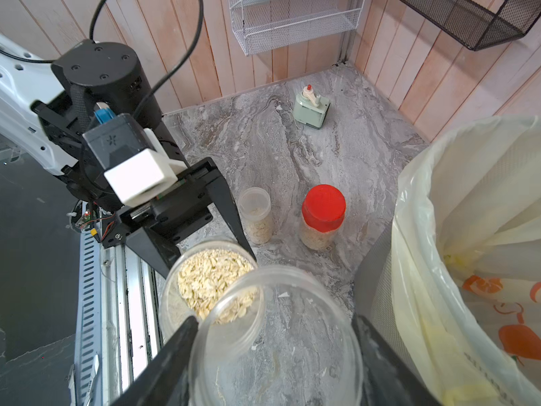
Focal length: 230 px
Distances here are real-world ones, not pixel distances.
The direct distance between the point at [18, 182] and the point at [509, 28] works out to 104 centimetres.
Out of the point at [418, 137] and the point at [537, 14], closest to the camera is the point at [537, 14].
The range from the camera to the point at [172, 214] is 22 centimetres.
The point at [523, 195] sits 25 centimetres from the camera.
